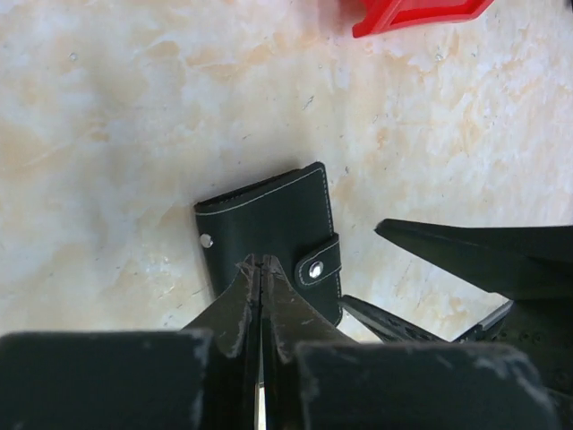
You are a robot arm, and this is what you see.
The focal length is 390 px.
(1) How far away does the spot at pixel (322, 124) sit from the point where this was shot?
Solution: Roughly 0.226m from the viewpoint.
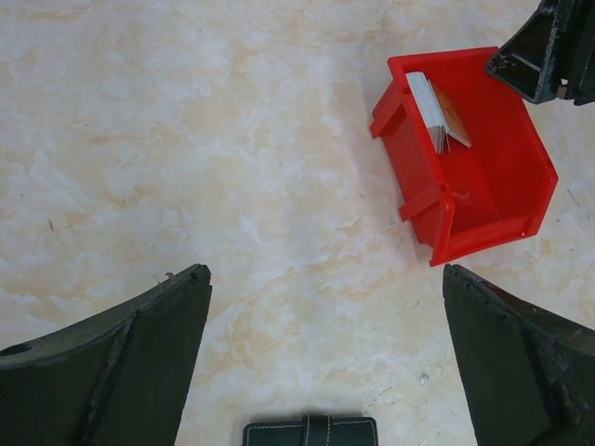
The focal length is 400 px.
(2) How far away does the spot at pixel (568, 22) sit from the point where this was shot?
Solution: Roughly 0.249m from the viewpoint.
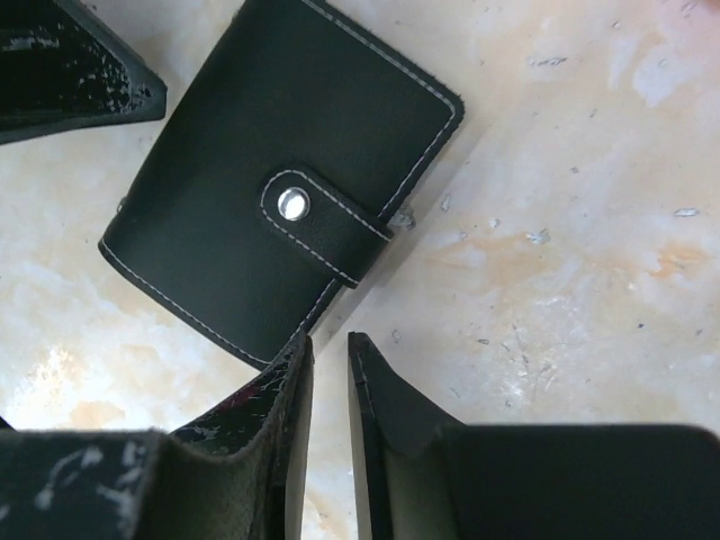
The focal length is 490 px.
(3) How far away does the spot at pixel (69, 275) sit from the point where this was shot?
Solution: Roughly 0.180m from the viewpoint.
